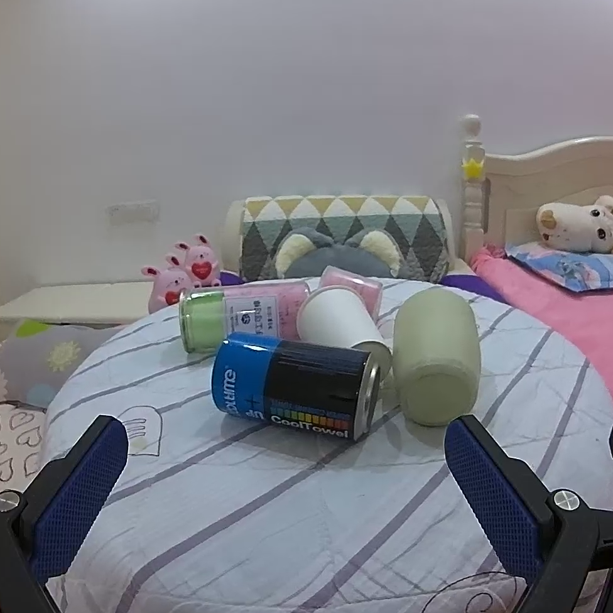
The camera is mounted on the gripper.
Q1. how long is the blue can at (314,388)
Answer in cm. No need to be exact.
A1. 12 cm

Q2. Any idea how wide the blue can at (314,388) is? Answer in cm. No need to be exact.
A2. 6 cm

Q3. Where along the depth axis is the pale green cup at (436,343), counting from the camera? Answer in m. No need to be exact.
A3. 0.26 m

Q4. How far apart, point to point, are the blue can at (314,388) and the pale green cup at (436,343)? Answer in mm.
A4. 94 mm

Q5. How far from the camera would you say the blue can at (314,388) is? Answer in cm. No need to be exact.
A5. 24 cm

